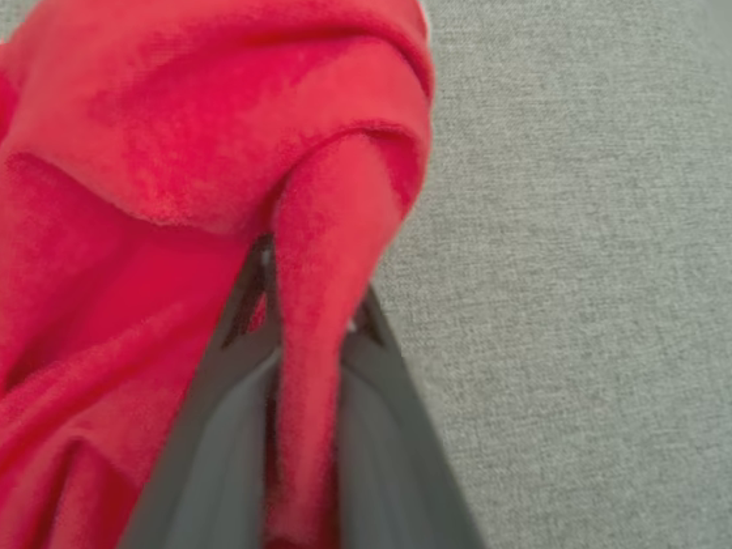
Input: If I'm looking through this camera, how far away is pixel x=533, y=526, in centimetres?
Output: about 16.3cm
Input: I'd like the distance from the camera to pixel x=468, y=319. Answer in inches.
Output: about 6.7in
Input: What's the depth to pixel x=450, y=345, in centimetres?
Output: about 16.7cm
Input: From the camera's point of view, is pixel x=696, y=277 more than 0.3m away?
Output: no
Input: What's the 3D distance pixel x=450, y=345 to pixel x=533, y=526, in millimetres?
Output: about 45mm
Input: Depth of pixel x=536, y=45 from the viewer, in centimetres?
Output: about 20.1cm
